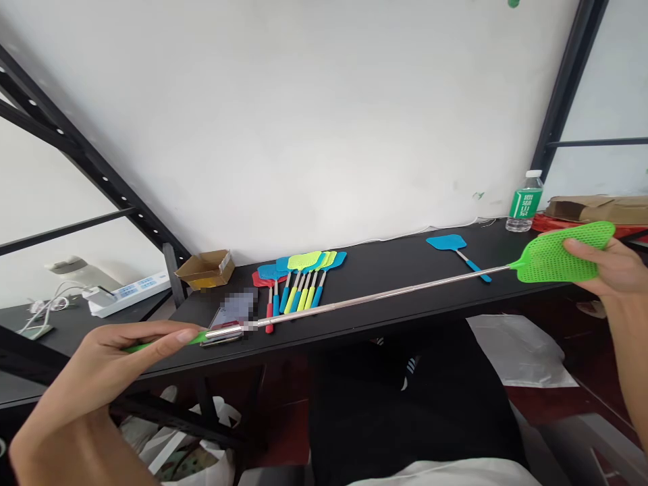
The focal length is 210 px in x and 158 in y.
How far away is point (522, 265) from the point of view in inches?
8.60

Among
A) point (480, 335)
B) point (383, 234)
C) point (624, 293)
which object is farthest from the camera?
point (480, 335)

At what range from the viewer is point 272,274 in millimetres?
646

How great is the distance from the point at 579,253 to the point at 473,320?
1.16 metres

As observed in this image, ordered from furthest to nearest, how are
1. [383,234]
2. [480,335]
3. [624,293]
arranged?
[480,335] > [383,234] > [624,293]

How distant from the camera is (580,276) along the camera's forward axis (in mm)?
219

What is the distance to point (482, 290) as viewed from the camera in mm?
403

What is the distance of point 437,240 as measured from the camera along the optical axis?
617 mm

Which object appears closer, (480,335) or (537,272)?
(537,272)

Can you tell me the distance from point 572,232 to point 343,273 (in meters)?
0.47

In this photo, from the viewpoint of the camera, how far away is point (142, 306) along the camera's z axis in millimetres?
674

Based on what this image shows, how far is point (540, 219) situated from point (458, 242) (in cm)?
25.3

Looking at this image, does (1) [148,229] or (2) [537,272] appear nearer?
(2) [537,272]

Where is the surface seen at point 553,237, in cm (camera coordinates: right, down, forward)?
(25.6, -0.8, 19.8)

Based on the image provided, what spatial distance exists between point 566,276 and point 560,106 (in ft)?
2.11

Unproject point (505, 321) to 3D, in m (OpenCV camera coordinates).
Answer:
(0.941, 0.541, 0.966)

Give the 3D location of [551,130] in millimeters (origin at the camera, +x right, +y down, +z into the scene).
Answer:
(631, -417, 498)

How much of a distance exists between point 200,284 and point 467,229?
2.828 feet

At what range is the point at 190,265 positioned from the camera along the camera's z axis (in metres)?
0.70

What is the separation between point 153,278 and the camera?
2.479 ft

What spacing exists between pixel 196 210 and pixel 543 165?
1.04 meters

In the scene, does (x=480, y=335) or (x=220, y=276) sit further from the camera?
(x=480, y=335)

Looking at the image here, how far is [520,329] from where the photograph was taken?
89.6 centimetres
